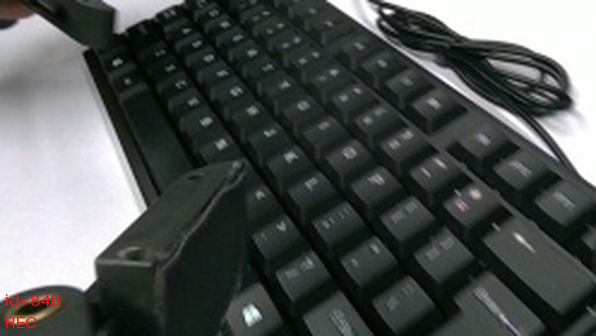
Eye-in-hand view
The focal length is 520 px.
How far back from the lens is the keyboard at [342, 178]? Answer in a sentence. The keyboard at [342, 178] sits 7.5 inches from the camera.
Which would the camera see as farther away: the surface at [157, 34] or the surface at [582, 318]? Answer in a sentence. As for the surface at [157, 34] and the surface at [582, 318], the farther away is the surface at [157, 34].
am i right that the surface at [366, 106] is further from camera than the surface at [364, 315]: yes
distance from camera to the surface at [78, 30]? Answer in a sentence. In this image, the depth of the surface at [78, 30] is roughly 8.8 inches.
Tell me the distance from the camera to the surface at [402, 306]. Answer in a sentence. The surface at [402, 306] has a depth from the camera of 5.9 inches.
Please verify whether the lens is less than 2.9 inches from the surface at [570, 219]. no
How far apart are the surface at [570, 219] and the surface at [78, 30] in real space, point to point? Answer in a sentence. The direct distance between the surface at [570, 219] and the surface at [78, 30] works out to 7.9 inches.
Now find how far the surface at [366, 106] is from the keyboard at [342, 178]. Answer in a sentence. Between the keyboard at [342, 178] and the surface at [366, 106], the distance is 1.5 inches.
